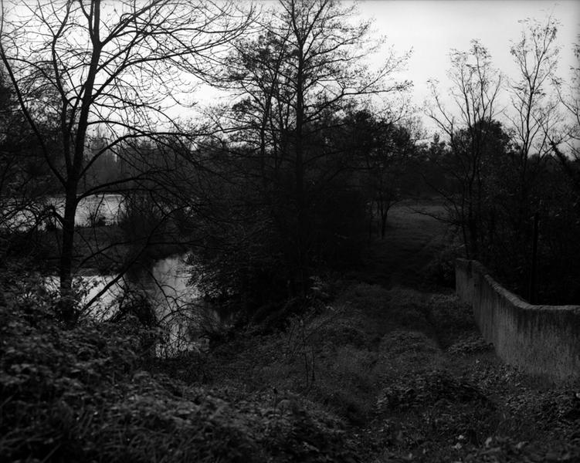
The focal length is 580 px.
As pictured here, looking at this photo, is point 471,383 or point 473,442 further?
point 471,383

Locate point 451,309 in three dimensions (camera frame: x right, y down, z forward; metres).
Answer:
(6.24, 3.00, 22.45)

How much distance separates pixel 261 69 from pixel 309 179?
6.51m

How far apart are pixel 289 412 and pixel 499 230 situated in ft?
64.5

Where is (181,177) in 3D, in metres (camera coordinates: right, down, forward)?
(-2.05, -1.03, 10.99)

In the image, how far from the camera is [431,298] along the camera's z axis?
26250 millimetres

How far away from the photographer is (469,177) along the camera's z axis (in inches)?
1093

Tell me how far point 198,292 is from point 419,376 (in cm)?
1663

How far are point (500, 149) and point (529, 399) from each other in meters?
20.1

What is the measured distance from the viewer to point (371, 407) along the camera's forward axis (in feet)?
31.7

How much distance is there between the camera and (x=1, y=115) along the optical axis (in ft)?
36.7

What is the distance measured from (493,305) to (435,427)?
8879 millimetres

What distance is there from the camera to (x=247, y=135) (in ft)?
79.8

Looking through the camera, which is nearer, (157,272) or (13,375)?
(13,375)

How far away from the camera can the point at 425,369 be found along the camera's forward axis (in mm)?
11234

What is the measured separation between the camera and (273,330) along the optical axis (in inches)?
780

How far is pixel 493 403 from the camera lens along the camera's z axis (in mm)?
9172

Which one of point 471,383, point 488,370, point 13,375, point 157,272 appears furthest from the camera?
point 157,272

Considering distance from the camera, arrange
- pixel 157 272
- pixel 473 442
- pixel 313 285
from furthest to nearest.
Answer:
pixel 157 272
pixel 313 285
pixel 473 442

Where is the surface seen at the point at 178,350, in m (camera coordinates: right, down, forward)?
(-2.18, 2.32, 11.30)

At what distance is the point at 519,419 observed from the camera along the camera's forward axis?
8.11m

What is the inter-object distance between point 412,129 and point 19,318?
28587 mm

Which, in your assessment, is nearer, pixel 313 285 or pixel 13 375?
pixel 13 375
